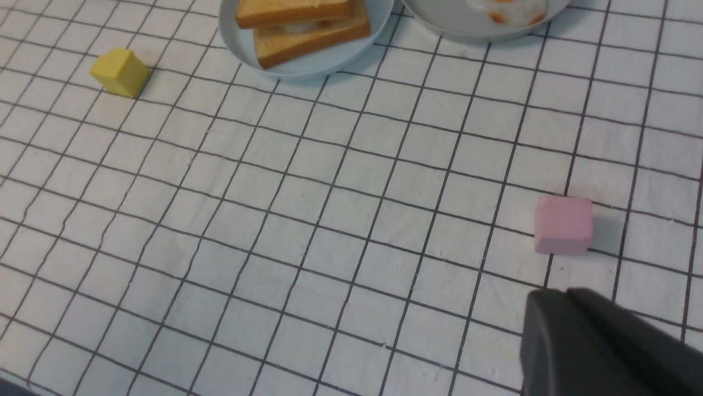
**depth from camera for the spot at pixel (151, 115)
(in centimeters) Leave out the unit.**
52.1

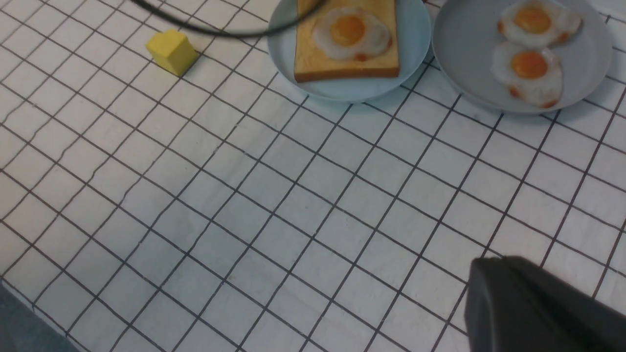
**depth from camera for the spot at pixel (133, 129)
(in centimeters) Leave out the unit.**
50.7

